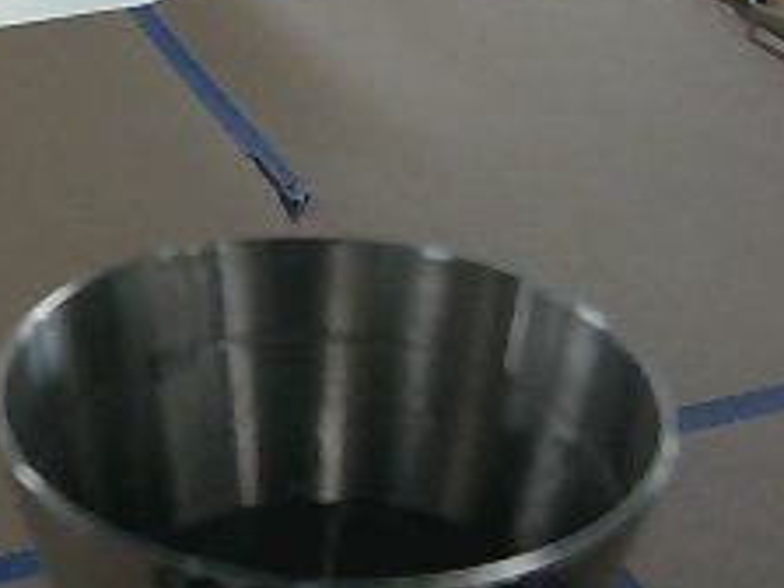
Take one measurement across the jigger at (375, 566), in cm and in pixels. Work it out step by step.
True span ≈ 5.7 cm
Opposite edges: (47, 566), (621, 566)
Span in pixels = 621 - 47 = 574 px
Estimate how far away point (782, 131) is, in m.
0.554
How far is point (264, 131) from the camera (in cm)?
59.5
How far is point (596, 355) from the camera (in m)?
0.183
